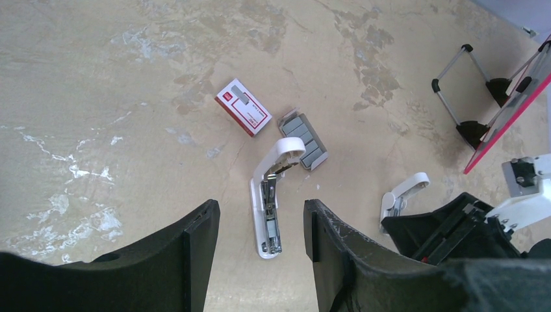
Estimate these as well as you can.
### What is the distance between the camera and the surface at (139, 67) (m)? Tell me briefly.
It's about 0.325 m away.

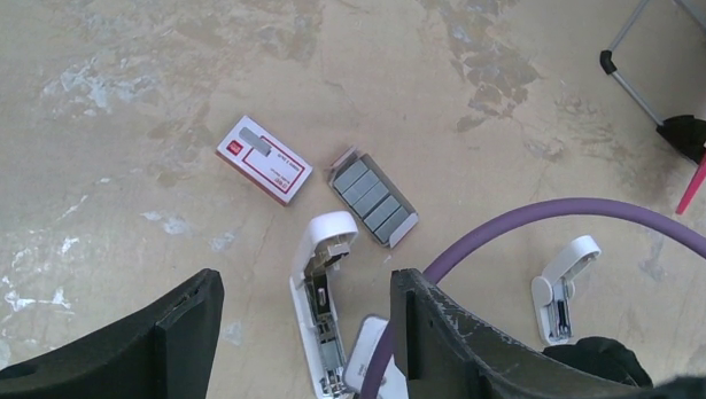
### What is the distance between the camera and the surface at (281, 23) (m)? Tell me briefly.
It's about 0.421 m away.

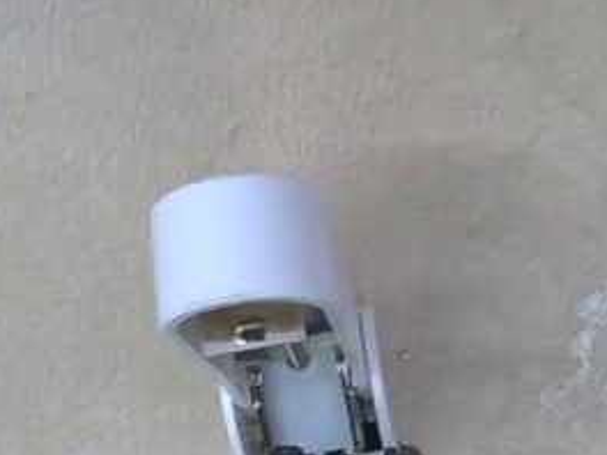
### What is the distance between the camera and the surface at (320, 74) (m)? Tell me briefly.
It's about 0.180 m away.

